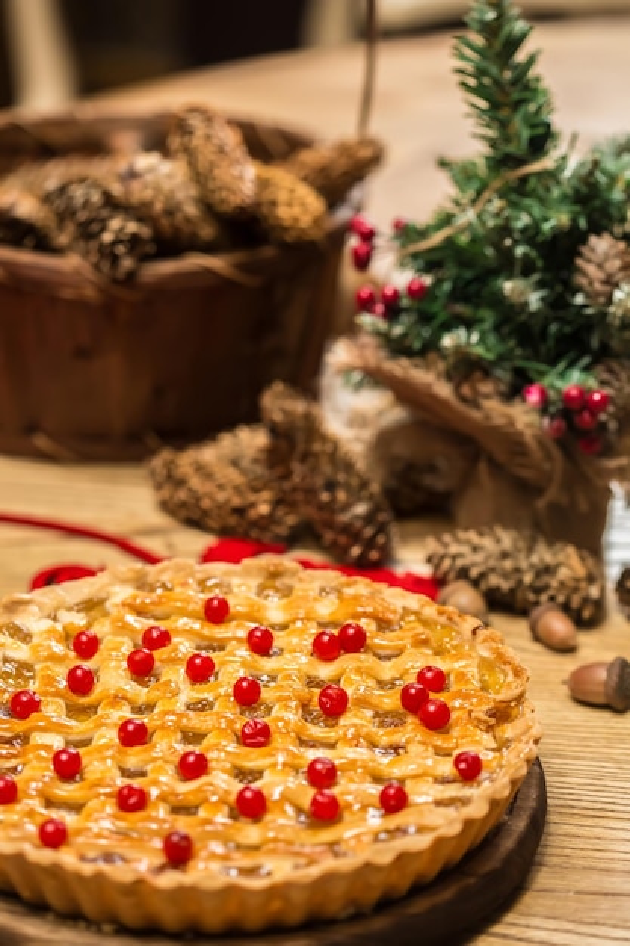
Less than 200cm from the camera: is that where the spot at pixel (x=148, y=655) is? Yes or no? yes
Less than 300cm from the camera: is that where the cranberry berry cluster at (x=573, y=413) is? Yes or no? yes
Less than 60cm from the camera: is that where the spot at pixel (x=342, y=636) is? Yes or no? no
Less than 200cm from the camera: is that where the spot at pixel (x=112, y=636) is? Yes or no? yes
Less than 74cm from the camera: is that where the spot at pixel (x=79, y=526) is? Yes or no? no
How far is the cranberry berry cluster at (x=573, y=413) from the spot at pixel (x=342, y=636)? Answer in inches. 8.0in
